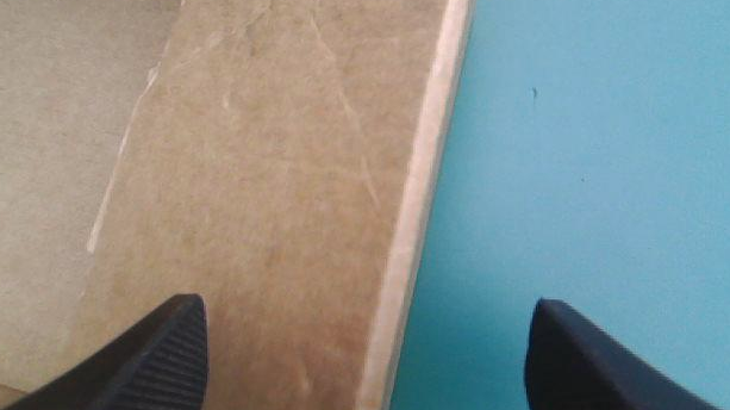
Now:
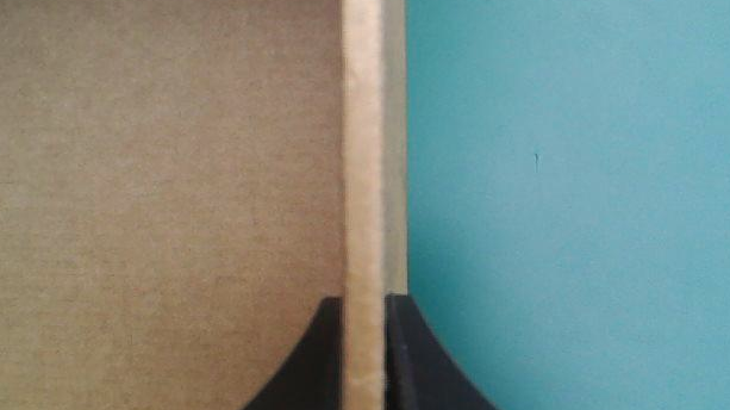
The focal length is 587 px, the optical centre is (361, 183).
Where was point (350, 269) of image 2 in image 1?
moved
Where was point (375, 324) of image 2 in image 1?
moved
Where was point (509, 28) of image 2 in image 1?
out of view
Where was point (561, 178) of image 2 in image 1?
[550, 126]
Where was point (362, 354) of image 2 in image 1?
moved
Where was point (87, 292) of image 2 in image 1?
out of view
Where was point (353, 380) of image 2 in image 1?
moved
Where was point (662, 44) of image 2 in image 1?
out of view
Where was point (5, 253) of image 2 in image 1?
out of view
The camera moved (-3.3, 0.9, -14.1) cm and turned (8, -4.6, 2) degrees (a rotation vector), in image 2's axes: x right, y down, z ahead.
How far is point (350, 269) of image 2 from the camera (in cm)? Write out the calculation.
Same point in image 1: it moved, so can't triangulate
Depth ≈ 8.6 cm
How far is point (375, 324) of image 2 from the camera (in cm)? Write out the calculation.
Same point in image 1: it moved, so can't triangulate
Depth ≈ 8.6 cm
